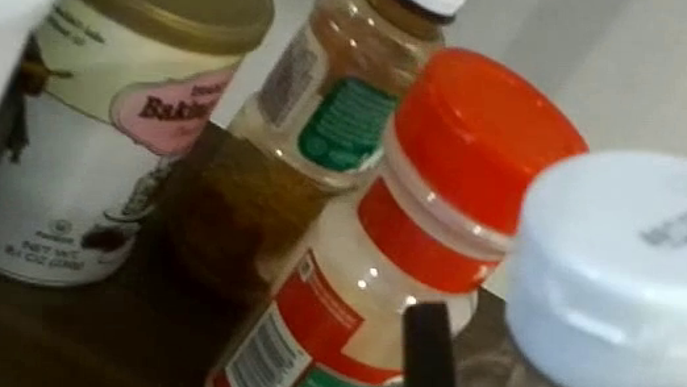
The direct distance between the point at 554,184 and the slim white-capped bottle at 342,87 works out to 16.2cm.
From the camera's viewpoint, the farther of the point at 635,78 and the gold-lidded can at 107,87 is the point at 635,78.
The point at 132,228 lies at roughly 30.3cm from the camera.
